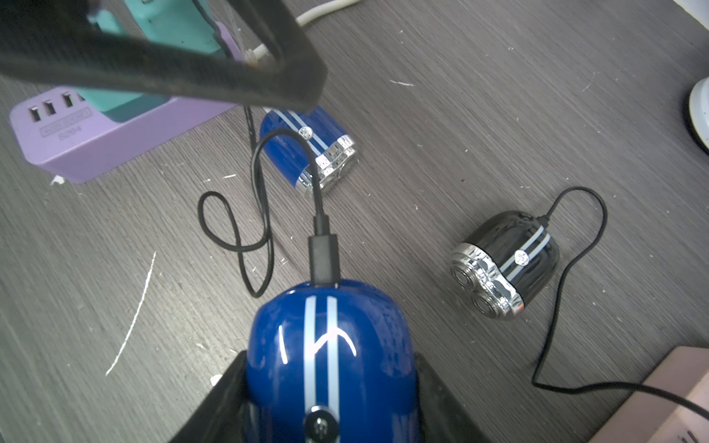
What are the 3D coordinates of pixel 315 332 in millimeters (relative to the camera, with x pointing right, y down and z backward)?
(-7, 28, -68)

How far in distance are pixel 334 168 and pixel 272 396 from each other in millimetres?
134

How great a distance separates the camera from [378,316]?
0.072 meters

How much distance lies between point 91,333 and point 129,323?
0.080ft

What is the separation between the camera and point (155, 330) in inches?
6.76

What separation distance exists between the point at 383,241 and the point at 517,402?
0.462 ft

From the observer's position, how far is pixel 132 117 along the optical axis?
172mm

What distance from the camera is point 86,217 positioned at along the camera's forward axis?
0.609 ft

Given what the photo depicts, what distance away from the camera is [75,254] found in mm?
179

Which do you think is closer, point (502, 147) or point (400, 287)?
point (400, 287)

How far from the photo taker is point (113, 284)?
0.579 ft

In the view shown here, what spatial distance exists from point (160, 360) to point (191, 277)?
0.173 ft

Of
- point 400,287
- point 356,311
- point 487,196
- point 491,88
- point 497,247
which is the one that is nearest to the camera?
point 356,311

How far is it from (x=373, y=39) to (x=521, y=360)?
0.937 feet

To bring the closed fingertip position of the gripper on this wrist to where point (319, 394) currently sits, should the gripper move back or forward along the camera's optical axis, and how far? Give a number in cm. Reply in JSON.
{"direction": "back", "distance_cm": 3.2}

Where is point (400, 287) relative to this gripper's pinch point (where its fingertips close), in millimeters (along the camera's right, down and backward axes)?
(43, -5, -94)

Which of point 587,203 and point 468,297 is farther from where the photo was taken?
point 587,203

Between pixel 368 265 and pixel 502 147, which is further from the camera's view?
pixel 502 147

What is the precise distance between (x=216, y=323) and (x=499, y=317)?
0.194 meters

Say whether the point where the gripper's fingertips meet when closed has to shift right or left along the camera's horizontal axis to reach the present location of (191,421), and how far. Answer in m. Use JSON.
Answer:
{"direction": "left", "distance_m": 0.034}

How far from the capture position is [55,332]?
0.549ft

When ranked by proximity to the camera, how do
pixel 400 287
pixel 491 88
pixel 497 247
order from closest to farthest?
1. pixel 497 247
2. pixel 400 287
3. pixel 491 88

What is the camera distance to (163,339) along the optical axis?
171mm

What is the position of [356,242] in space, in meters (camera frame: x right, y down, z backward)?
(0.011, 0.014, -0.194)

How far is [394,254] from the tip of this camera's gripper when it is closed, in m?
0.110

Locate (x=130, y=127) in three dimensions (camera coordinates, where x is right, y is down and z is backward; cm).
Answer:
(-15.0, -6.3, -17.5)

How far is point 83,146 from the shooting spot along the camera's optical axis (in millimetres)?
166
